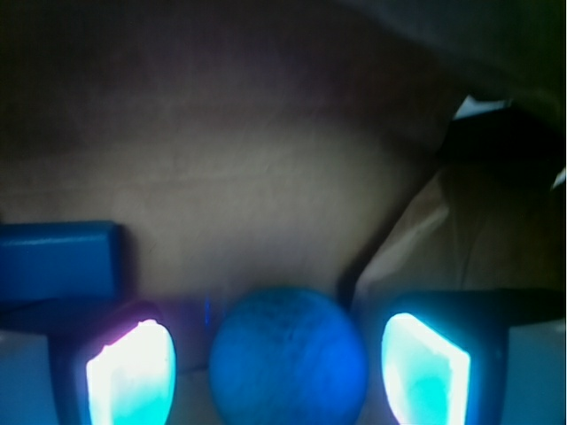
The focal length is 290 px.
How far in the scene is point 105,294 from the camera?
72mm

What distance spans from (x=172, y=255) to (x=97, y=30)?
6.9 centimetres

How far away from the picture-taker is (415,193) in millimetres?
105

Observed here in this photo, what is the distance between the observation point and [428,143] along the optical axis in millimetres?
105

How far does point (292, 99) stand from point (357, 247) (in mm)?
53

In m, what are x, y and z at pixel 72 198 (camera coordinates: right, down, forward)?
(-0.056, -0.005, 0.081)

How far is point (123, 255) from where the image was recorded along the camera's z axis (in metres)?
0.084

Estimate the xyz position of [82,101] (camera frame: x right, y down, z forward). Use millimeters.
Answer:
(-53, -33, 80)

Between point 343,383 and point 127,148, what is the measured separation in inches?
3.31

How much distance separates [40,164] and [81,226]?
0.080ft

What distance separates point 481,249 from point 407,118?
0.056 m

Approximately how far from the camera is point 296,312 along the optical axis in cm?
6.8

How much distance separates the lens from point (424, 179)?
106 mm

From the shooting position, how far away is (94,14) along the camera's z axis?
78 millimetres

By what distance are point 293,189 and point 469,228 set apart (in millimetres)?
68

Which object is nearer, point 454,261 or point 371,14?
point 371,14

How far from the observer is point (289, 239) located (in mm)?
95

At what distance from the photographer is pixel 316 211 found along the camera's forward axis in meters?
0.097

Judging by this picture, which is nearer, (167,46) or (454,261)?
(167,46)

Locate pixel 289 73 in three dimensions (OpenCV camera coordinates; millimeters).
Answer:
(6, -44, 89)

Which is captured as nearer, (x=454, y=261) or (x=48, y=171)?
(x=48, y=171)
